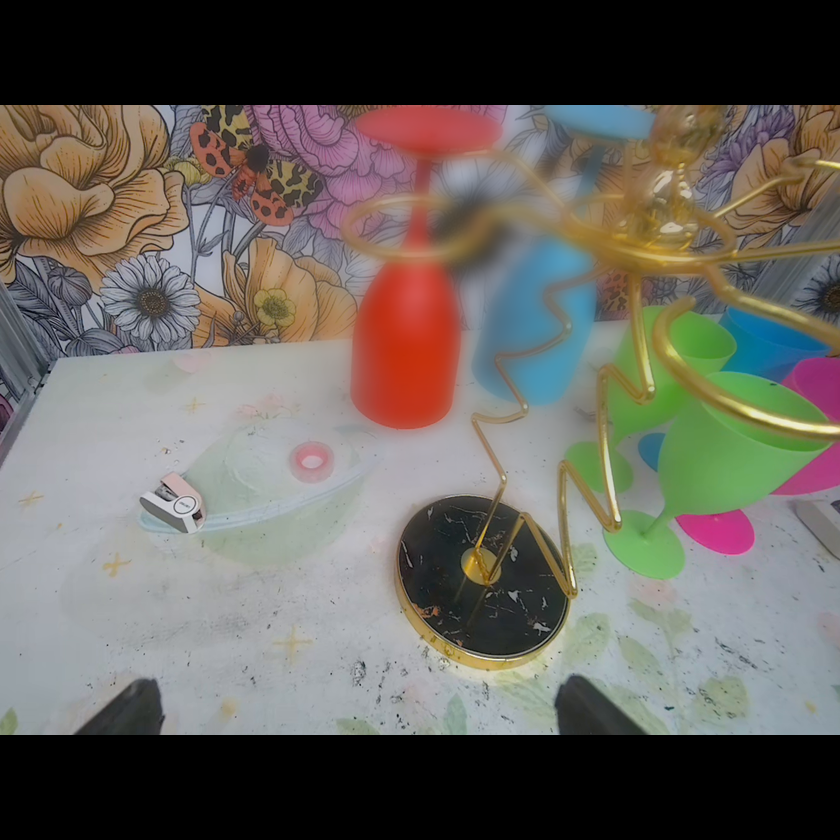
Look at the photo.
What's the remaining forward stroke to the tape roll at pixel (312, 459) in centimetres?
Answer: The approach depth from the fingertips to the tape roll at pixel (312, 459) is about 36.9cm.
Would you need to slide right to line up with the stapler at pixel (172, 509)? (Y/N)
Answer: N
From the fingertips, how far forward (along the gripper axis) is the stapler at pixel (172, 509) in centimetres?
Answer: The approach depth from the fingertips to the stapler at pixel (172, 509) is about 28.6cm.
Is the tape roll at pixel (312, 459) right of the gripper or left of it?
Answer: Aligning the TCP with the tape roll at pixel (312, 459) requires a shift to the left.
